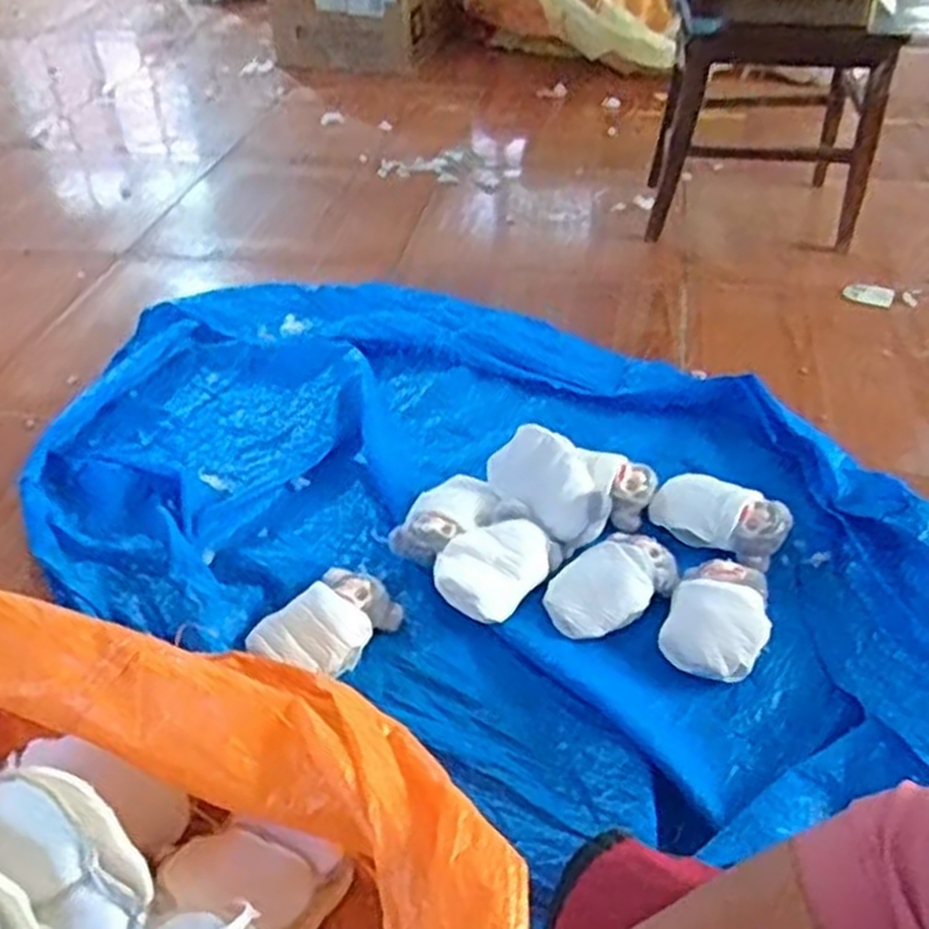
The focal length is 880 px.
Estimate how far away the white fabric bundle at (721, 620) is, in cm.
107.5
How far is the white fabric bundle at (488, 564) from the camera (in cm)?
114.4
